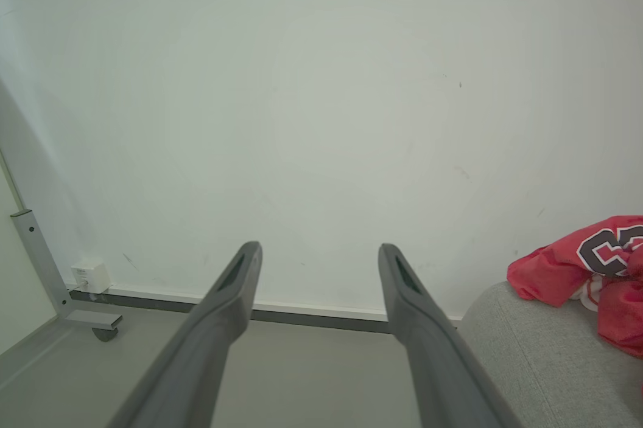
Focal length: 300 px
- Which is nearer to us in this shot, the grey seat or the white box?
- The grey seat
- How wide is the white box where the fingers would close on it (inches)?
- 3.7 inches
